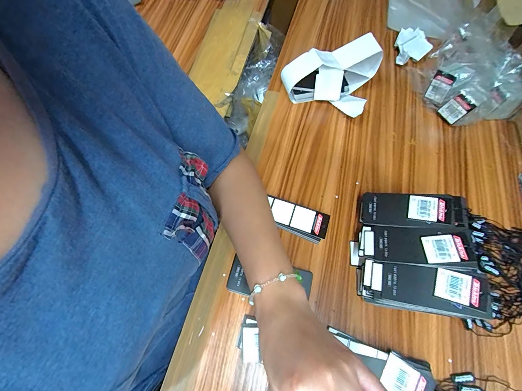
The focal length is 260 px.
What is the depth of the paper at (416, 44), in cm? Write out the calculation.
Opposite edges: (394, 46), (433, 46)
Actual size ≈ 8.0 cm
Size in pixels = 433 - 394 = 39 px
Distance from the camera = focal length * actual size / size in pixels = 260 * 8.0 / 39 = 53.3 cm
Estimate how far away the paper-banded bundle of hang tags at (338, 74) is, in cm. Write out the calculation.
Opposite edges: (280, 72), (377, 71)
Actual size ≈ 17.6 cm
Size in pixels = sqrt((377 - 280)^2 + (72 - 71)^2) = 97 px
Distance from the camera = focal length * actual size / size in pixels = 260 * 17.6 / 97 = 47.2 cm
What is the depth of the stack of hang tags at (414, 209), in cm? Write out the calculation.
Opposite edges: (359, 209), (467, 212)
Actual size ≈ 15.1 cm
Size in pixels = sqrt((467 - 359)^2 + (212 - 209)^2) = 108 px
Distance from the camera = focal length * actual size / size in pixels = 260 * 15.1 / 108 = 36.4 cm
